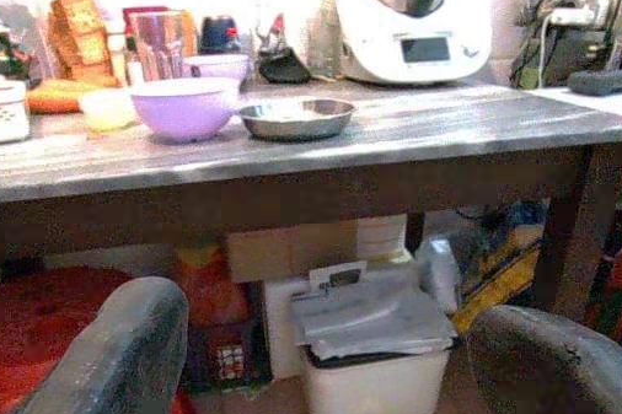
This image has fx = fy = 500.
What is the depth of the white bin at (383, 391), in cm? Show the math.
Actual size: about 30.5 cm
Endpoints: (307, 393), (440, 391)
Apparent size = sqrt((440 - 307)^2 + (393 - 391)^2) = 133 px
Depth = focal length * actual size / apparent size = 500 * 30.5 / 133 = 114.7 cm
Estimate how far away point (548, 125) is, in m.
0.64
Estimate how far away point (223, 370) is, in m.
1.27
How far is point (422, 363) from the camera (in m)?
1.06
